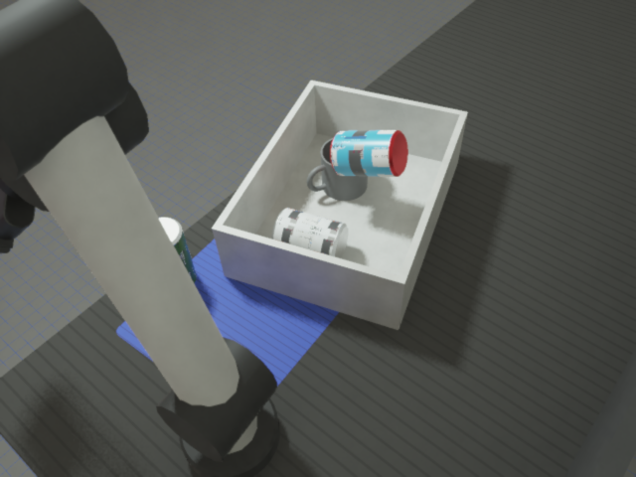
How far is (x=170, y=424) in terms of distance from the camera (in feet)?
2.346

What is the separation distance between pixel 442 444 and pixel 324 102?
661 mm

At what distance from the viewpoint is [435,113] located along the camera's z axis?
106.6 centimetres

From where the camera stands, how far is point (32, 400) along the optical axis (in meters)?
0.851

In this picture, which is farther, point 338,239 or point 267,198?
point 267,198

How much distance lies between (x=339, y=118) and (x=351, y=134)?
21.3cm

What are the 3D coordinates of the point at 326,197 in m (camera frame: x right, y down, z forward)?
(0.016, -0.076, 1.090)

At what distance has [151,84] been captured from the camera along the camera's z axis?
2.842 metres

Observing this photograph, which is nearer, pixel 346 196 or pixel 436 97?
pixel 346 196

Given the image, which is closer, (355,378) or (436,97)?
(355,378)

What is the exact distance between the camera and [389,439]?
31.34 inches

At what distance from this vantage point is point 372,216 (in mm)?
1056

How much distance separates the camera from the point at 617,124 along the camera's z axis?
47.22 inches

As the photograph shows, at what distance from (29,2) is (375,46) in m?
2.740

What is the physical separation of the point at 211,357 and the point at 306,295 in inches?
12.53

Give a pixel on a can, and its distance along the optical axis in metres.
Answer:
(369,153), 0.928 metres

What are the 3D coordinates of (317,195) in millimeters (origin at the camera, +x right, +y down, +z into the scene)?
(-1, -80, 1094)

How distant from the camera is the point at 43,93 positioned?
1.320ft
